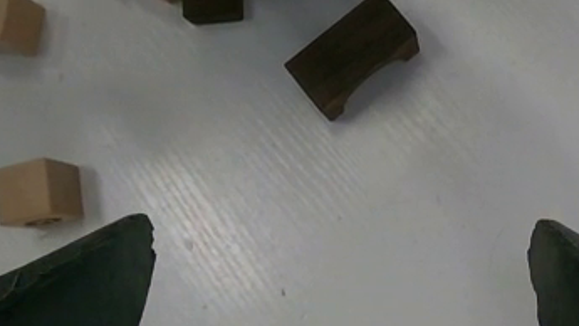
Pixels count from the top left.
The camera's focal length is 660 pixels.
The lateral shift required before the jaws line up with the dark brown block at pixel (x=373, y=36) is 9 millimetres right.
In camera coordinates, the dark brown block at pixel (x=373, y=36) has a depth of 315 millimetres.
